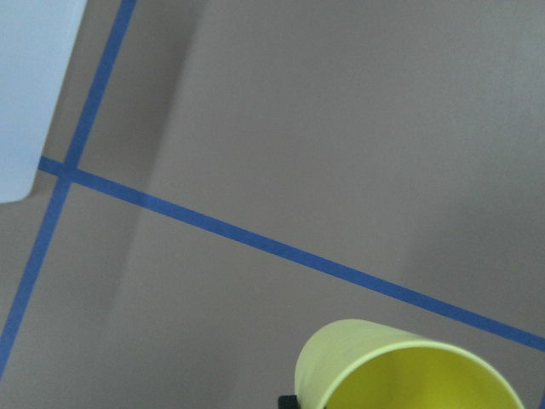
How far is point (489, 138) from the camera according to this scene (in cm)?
30.0

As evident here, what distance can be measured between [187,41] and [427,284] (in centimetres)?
25.1

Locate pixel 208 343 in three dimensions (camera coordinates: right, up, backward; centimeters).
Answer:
(-4.7, -9.9, -28.7)

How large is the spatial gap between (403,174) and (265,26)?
148 mm

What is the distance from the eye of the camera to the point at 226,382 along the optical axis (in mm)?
288

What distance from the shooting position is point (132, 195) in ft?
0.93

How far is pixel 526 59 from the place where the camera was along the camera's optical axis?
0.30 metres

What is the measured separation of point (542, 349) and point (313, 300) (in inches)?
7.17

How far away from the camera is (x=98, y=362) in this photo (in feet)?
0.93

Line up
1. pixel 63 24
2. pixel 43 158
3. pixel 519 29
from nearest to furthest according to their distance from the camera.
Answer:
1. pixel 63 24
2. pixel 43 158
3. pixel 519 29

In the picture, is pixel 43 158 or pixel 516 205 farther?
pixel 516 205

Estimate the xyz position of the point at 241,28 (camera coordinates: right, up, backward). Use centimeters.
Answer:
(-2.3, 12.9, -28.7)

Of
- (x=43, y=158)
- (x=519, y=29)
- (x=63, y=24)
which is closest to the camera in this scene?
(x=63, y=24)

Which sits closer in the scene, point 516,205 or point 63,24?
point 63,24

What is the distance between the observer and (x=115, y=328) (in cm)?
28.3

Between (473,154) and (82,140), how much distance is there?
0.29m

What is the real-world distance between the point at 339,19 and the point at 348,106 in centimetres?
6.5

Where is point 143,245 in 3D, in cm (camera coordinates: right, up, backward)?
(-9.3, -2.8, -28.4)

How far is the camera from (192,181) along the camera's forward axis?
11.25 inches

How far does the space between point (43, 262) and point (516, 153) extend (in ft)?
1.17

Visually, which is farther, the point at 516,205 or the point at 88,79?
the point at 516,205

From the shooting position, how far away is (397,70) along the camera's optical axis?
29.5 centimetres

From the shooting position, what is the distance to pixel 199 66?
11.23 inches
